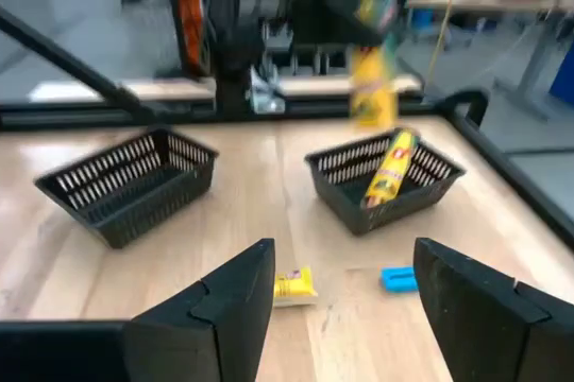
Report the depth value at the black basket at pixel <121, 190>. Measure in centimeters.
41.4cm.
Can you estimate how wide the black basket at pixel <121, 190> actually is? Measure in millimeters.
156mm.
